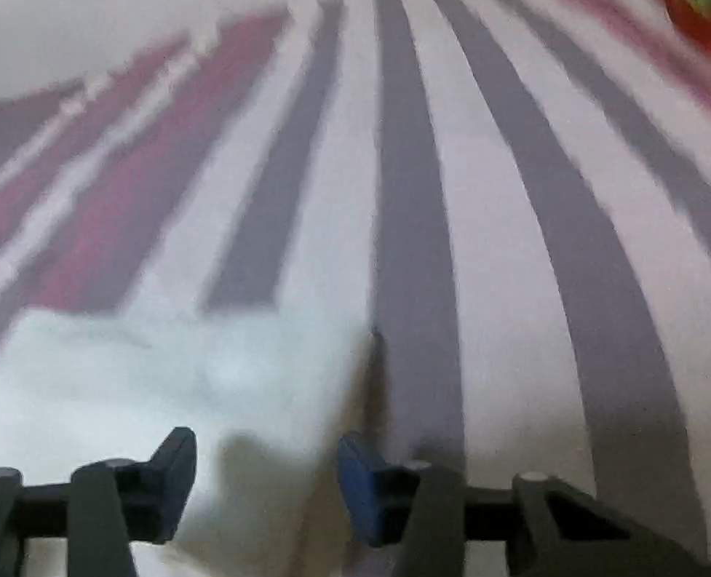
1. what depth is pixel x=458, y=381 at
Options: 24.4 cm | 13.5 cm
24.4 cm
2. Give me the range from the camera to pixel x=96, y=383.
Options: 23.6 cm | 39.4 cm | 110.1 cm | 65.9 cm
23.6 cm
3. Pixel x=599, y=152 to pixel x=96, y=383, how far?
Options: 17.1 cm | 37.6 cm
37.6 cm
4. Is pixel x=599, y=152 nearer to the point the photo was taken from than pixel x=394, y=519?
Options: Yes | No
No
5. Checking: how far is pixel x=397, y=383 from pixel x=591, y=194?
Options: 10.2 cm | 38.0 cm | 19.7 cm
19.7 cm
